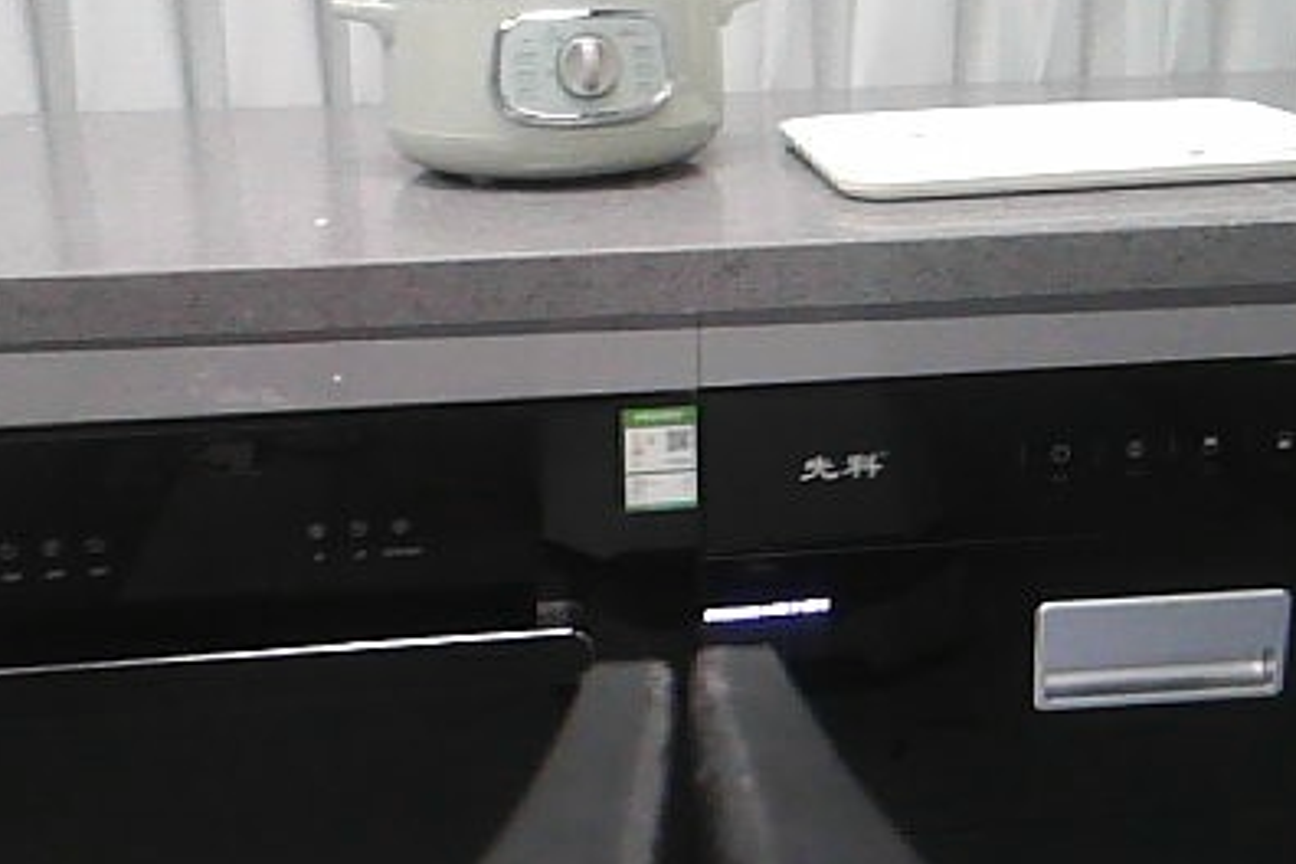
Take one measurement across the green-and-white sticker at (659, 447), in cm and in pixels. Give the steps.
Real size ≈ 6.3 cm
Edges: (659, 407), (659, 508)
Size in the image = 508 - 407 = 101 px
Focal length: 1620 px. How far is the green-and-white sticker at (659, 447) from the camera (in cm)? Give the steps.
Distance = focal length × real size / size in the image = 1620 × 6.3 / 101 = 101.0 cm
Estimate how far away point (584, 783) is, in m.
0.095
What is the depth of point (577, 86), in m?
1.039
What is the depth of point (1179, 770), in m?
1.062
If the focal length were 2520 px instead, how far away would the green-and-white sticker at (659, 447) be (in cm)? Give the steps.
Distance = focal length × real size / size in the image = 2520 × 6.3 / 101 = 157.2 cm
